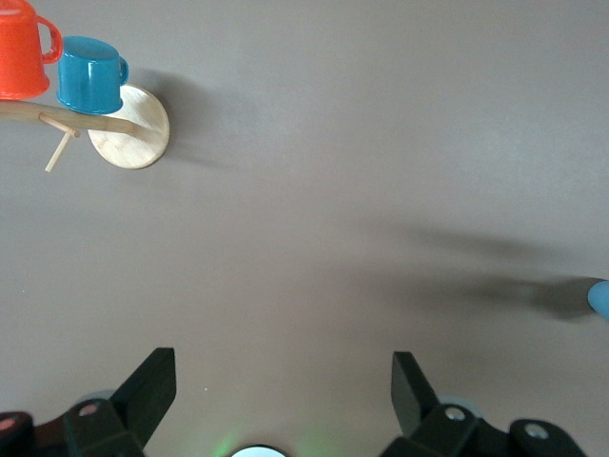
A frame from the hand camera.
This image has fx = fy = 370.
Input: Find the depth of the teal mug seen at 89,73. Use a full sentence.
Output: The teal mug seen at 89,73 is at a depth of 43.2 cm.
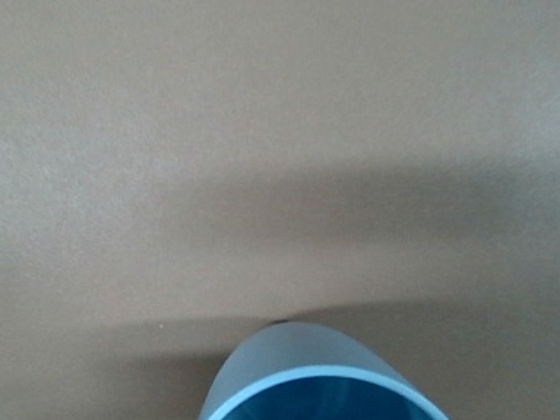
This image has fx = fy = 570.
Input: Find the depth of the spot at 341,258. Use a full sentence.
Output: The spot at 341,258 is at a depth of 24.6 cm.
